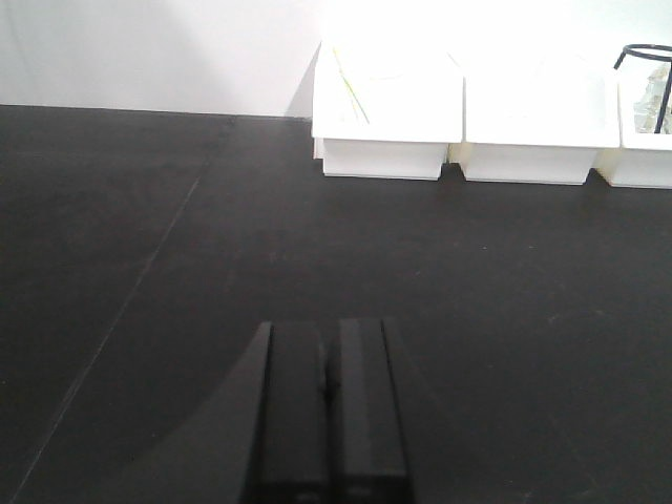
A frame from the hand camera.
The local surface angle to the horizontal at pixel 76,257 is 0 deg.
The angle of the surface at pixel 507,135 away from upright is 45 deg.
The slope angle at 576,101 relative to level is 80 deg.
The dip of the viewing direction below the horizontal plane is 33 deg.
